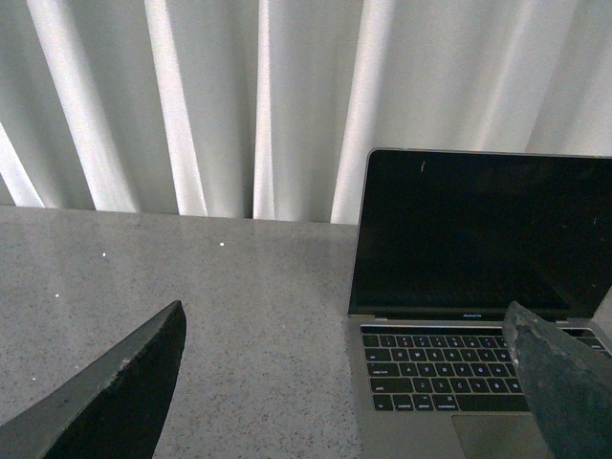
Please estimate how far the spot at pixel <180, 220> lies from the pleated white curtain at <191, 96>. 208 millimetres
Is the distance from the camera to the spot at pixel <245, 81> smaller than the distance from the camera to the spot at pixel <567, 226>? no
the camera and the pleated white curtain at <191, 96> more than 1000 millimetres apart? no
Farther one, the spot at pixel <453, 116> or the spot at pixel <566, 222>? the spot at pixel <453, 116>
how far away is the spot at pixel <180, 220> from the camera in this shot 630 millimetres
